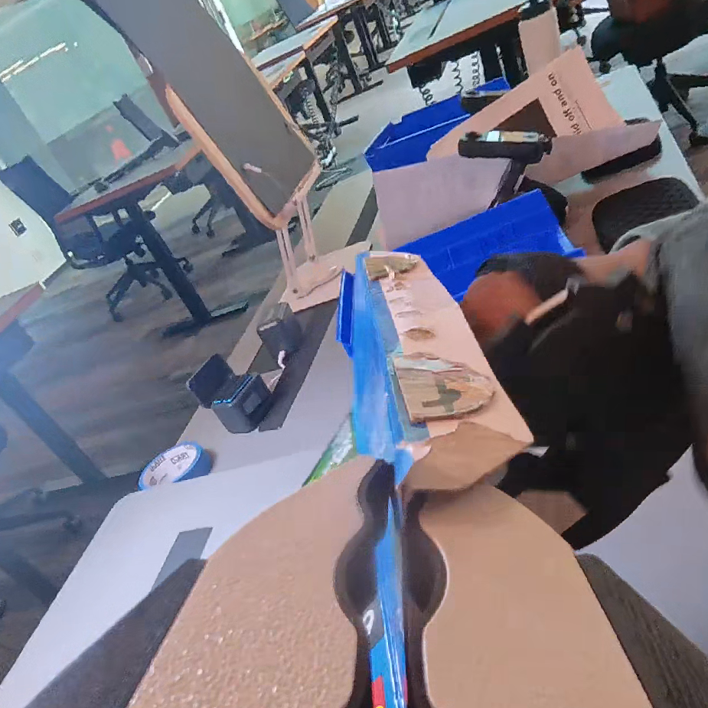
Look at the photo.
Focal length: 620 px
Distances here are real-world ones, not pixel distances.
Question: Based on this photo, what's the distance between the spot at 607,115 and the spot at 564,57?
Answer: About 4.8 inches.

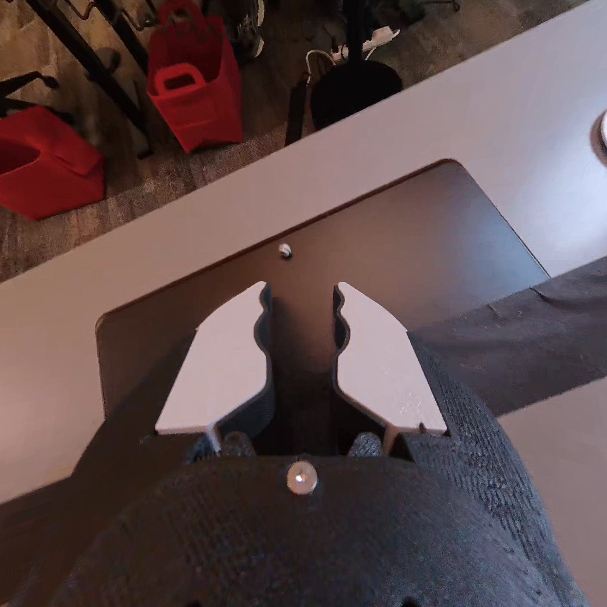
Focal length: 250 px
Question: Based on this photo, what's the distance between the spot at 300,549 and the spot at 26,12?
Answer: About 142.1 inches.

